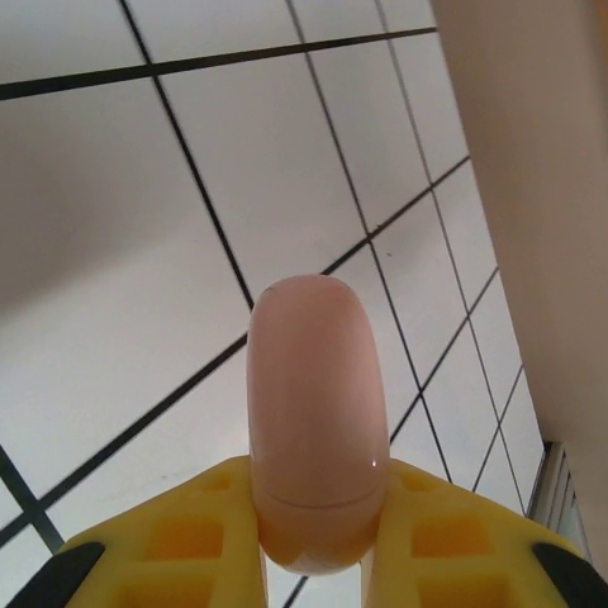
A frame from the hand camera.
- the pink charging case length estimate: 4.4 cm
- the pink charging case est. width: 2.0 cm
